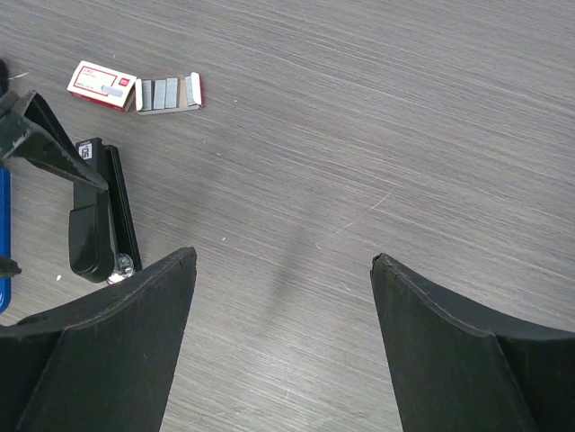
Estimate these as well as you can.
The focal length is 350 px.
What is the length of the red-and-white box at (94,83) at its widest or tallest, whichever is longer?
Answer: Roughly 2.9 inches.
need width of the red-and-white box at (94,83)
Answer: Roughly 1.6 inches.
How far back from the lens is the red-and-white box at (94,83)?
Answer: Roughly 15.0 inches.
